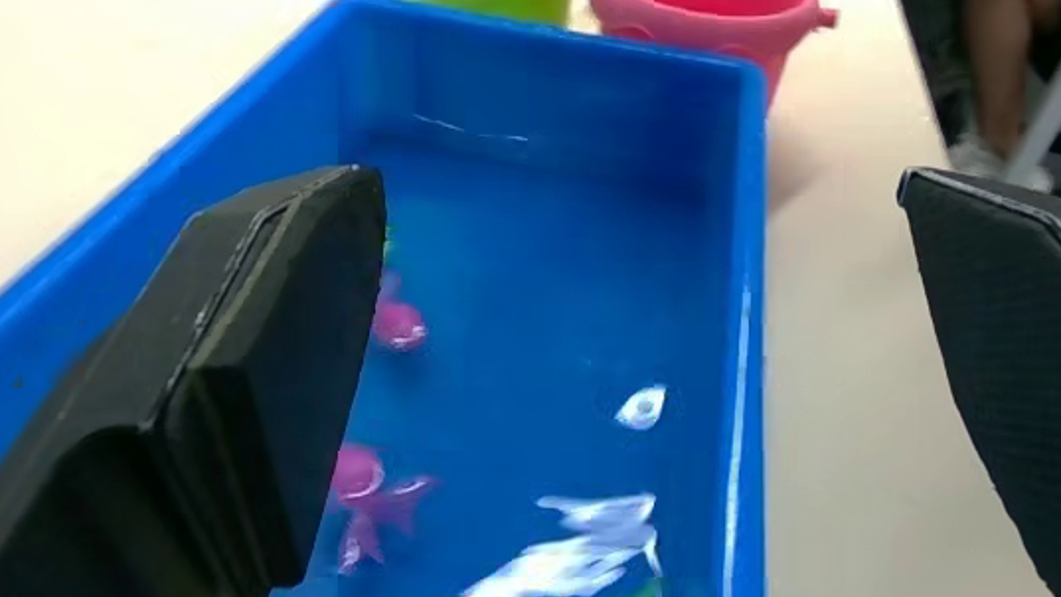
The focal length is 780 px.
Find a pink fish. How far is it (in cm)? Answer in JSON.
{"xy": [360, 491], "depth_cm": 21.9}
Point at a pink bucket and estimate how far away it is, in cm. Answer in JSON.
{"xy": [730, 0], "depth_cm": 39.7}
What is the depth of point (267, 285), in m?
0.064
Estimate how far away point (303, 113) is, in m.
0.307
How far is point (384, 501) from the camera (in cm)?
22.0
